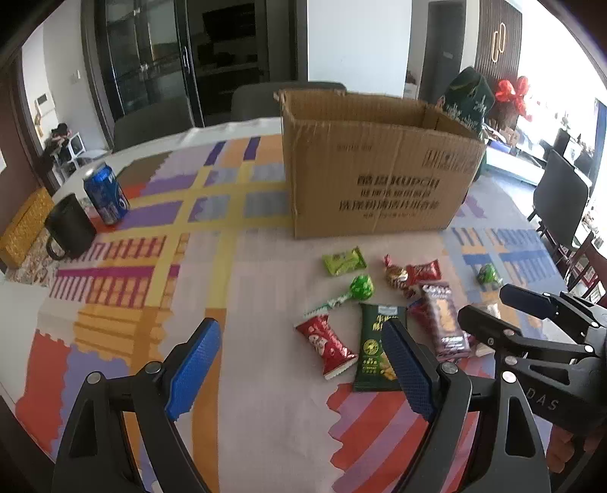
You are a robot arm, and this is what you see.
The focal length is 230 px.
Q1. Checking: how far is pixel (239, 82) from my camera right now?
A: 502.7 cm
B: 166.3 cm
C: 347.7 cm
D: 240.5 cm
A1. D: 240.5 cm

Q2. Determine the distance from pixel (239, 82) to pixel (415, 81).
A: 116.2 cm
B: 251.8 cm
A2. B: 251.8 cm

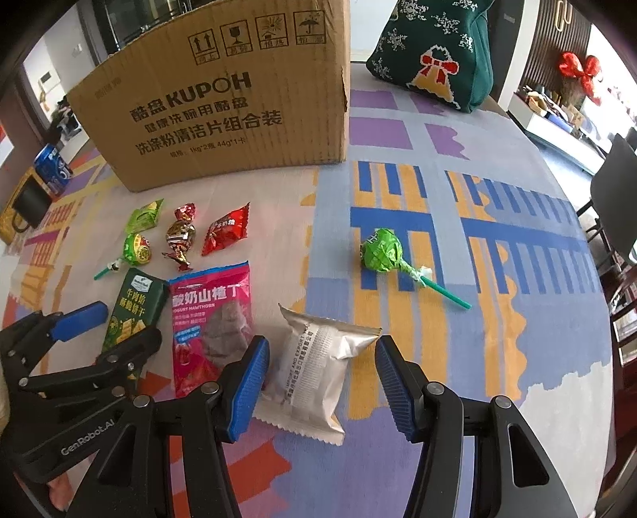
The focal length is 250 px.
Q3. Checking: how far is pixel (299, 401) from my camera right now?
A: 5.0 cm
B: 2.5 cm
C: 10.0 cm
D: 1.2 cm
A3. C: 10.0 cm

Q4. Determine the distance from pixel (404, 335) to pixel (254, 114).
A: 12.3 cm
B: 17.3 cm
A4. B: 17.3 cm

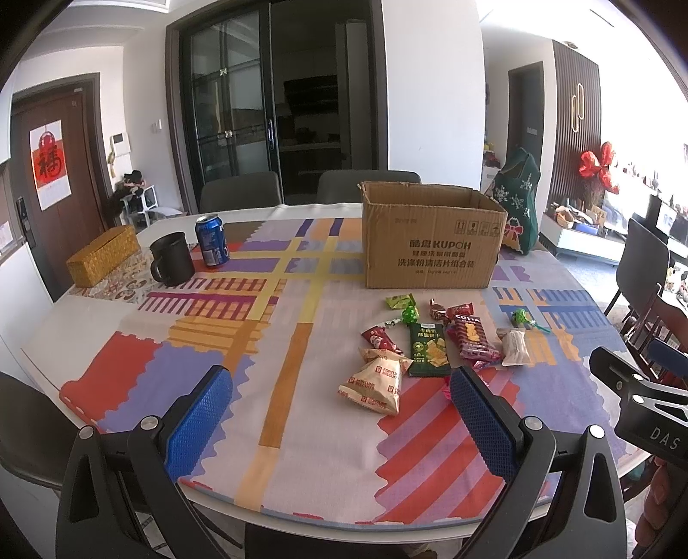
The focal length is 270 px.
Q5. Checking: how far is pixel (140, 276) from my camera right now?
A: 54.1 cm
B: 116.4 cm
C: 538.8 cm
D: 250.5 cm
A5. A: 54.1 cm

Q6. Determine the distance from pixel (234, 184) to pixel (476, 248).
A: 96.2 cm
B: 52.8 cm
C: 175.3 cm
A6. A: 96.2 cm

